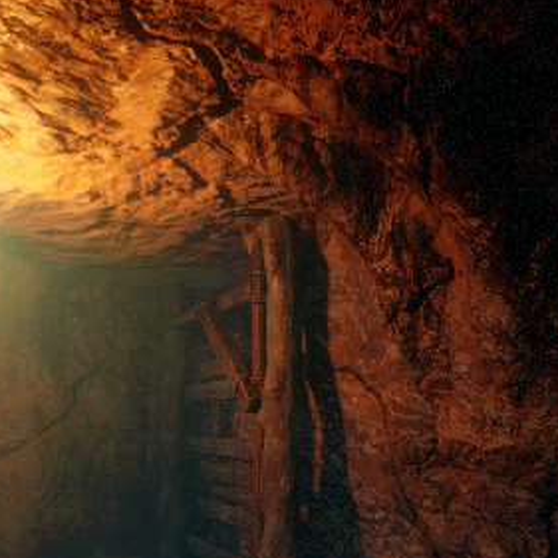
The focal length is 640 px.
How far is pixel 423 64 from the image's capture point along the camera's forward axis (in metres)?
3.44

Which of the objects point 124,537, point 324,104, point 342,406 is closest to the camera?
point 324,104

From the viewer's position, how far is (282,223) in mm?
6296

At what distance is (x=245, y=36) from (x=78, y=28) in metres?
0.79

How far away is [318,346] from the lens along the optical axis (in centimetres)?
640

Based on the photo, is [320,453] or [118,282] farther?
[118,282]

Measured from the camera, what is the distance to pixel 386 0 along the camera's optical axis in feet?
10.2

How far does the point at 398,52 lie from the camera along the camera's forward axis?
11.1 feet

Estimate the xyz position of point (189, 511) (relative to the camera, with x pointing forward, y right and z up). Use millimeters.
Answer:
(9125, -1309, -3444)

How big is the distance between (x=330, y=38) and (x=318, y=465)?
175 inches

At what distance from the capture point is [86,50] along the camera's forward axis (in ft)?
12.1

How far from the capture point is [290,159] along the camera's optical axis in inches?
183

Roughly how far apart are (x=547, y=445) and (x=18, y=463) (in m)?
6.69

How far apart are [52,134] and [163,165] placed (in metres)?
0.79

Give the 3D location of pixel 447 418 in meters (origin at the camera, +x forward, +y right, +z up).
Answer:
(4.58, 1.28, -1.05)

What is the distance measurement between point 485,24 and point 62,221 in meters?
4.60

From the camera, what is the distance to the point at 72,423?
869cm

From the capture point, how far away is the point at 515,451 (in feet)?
13.1

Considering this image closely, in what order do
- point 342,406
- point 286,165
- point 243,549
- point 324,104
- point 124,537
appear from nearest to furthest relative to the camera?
point 324,104, point 286,165, point 342,406, point 243,549, point 124,537

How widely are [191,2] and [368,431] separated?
3.82 meters

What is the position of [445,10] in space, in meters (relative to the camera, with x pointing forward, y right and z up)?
(3.11, 0.78, 1.19)

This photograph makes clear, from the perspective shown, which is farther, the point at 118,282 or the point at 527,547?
the point at 118,282

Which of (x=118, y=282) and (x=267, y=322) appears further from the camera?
(x=118, y=282)
